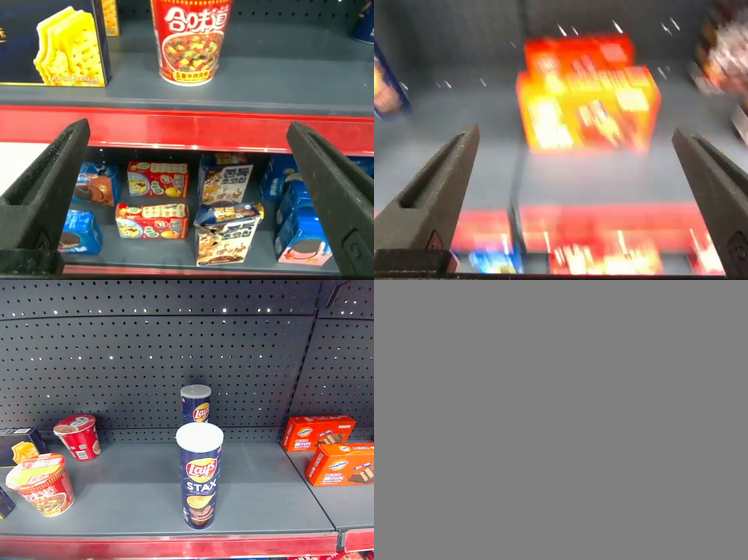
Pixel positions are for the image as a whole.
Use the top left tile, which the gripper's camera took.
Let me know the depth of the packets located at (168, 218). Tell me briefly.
The packets located at (168, 218) has a depth from the camera of 52.9 cm.
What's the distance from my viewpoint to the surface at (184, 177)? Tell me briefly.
Measured from the camera, the surface at (184, 177) is 60.4 cm away.
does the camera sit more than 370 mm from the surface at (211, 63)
Nope.
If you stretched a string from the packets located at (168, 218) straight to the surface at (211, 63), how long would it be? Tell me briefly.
The Euclidean distance from the packets located at (168, 218) to the surface at (211, 63) measures 35.3 cm.
